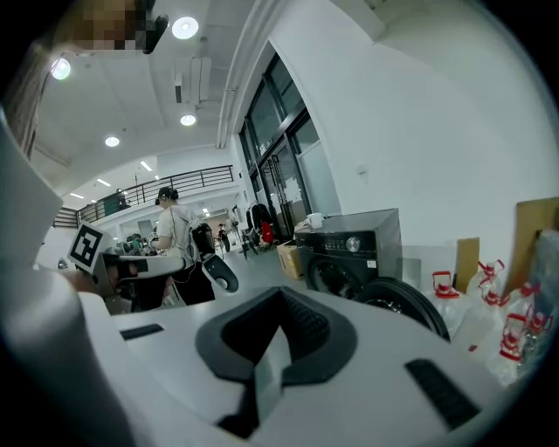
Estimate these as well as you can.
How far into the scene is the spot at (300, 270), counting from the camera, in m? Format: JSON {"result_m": 1.77}
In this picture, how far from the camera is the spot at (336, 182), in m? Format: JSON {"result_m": 1.49}
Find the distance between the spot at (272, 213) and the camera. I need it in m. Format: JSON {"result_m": 3.87}
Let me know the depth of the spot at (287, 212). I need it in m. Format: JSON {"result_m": 3.23}
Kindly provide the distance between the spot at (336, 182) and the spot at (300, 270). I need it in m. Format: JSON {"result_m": 1.26}
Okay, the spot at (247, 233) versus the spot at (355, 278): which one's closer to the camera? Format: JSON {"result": "spot at (355, 278)"}
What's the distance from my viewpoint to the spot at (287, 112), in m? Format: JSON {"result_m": 2.34}
